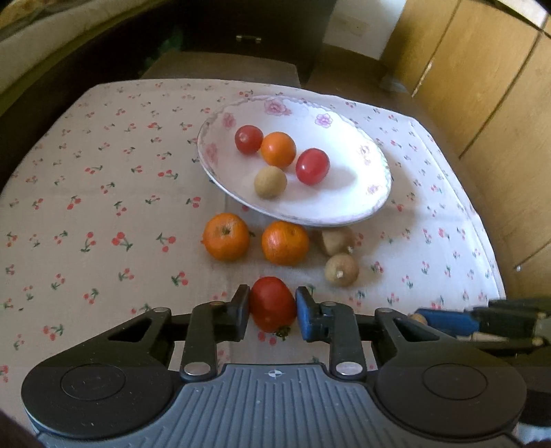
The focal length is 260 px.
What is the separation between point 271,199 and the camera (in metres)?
0.22

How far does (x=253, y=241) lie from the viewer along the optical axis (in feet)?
0.66

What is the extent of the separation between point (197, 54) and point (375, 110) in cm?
35.5

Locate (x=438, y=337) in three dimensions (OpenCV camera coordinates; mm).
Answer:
(55, 35, 69)

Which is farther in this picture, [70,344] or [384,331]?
[70,344]

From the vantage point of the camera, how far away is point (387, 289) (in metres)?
0.20

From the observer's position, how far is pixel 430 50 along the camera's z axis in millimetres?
740

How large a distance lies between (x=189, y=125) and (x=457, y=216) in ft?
1.14

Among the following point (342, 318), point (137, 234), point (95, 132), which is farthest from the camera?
point (95, 132)

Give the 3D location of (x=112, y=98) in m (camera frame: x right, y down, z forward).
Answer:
(-0.230, -0.189, 0.275)

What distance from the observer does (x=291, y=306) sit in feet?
0.47

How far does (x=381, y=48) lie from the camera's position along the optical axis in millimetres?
1071

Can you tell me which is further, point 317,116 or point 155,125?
point 317,116

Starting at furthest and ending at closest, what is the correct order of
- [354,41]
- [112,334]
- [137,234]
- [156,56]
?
[354,41] → [156,56] → [137,234] → [112,334]

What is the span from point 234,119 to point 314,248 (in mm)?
157

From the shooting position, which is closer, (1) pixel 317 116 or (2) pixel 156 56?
(1) pixel 317 116

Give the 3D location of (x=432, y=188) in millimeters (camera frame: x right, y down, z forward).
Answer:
(208, -58, 295)

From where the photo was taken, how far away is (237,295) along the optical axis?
0.431 feet

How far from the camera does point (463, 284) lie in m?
0.22

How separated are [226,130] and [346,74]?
1.21 metres

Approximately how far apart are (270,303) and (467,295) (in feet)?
0.73

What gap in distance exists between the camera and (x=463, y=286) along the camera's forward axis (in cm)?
22.0

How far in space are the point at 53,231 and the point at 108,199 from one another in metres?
0.06
